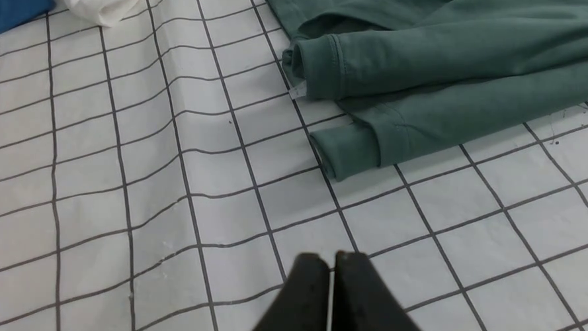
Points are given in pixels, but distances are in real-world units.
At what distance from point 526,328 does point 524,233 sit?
0.196 feet

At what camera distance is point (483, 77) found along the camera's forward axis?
1.342 ft

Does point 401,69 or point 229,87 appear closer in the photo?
point 401,69

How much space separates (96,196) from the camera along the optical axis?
42.5 cm

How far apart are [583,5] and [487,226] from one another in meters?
0.210

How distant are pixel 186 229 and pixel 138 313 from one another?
5.7 cm

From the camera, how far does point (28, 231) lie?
1.358 ft

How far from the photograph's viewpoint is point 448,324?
0.330 meters

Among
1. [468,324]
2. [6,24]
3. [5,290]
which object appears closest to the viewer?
[468,324]

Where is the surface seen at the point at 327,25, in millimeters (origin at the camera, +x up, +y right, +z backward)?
(113, 27, -476)

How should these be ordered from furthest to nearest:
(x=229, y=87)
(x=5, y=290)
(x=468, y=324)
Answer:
(x=229, y=87) > (x=5, y=290) > (x=468, y=324)

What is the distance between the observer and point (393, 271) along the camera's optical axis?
354mm

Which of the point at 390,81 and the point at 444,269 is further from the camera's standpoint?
the point at 390,81

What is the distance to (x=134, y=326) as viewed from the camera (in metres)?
0.357

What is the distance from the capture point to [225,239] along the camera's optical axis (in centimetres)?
38.5

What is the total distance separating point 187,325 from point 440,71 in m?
0.229

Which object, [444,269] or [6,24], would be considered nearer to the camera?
[444,269]

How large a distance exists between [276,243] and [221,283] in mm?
42

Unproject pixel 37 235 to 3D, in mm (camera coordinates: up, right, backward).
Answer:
(-47, -172, -411)

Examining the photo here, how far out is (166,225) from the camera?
39.3cm

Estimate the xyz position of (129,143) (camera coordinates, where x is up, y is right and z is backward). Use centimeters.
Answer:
(1.6, -12.3, -45.4)

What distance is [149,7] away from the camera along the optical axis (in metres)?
0.559

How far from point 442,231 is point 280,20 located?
0.247m
